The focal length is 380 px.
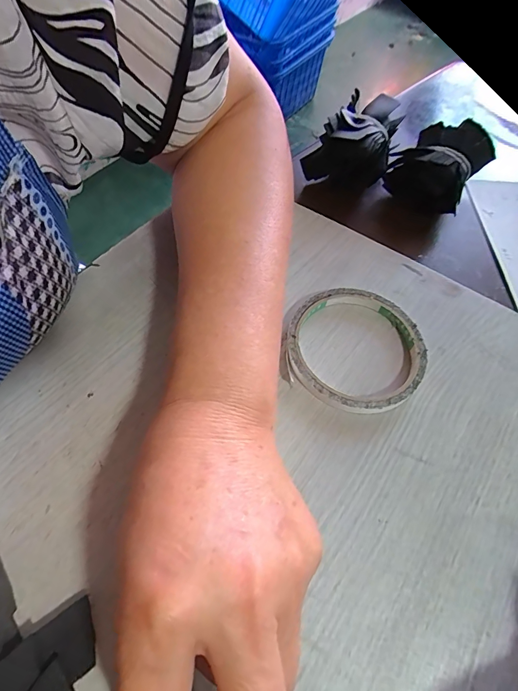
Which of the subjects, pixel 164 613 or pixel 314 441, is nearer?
pixel 164 613

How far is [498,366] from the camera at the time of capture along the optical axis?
0.249 metres

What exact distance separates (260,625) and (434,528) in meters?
0.117

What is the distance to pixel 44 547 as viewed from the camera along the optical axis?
18.3 centimetres

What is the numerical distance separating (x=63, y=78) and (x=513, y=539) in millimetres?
306

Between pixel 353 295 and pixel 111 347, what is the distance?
167 mm

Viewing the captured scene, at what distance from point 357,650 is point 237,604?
90 millimetres

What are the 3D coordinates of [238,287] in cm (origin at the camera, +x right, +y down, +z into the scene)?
(-1.1, -3.0, 19.8)

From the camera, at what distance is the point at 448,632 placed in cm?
17.4

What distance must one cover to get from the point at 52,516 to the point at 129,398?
0.231ft

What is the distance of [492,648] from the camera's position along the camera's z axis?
0.171 meters

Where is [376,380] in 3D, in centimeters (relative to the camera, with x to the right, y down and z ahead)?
(7.4, 2.2, 23.7)

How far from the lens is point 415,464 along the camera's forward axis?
21.4 centimetres

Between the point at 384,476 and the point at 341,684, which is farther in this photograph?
the point at 384,476

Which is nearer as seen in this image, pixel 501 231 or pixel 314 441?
pixel 314 441

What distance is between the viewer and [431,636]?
173mm

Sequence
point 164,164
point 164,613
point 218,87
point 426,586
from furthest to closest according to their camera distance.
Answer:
point 164,164 > point 218,87 > point 426,586 > point 164,613

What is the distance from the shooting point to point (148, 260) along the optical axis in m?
0.277

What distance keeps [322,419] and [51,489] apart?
15.2 cm

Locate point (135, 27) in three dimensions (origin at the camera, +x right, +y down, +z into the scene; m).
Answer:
(-0.060, -0.156, 0.185)

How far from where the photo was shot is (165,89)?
0.671ft

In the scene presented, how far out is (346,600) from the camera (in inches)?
7.05

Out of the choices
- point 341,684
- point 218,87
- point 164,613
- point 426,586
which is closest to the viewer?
point 164,613
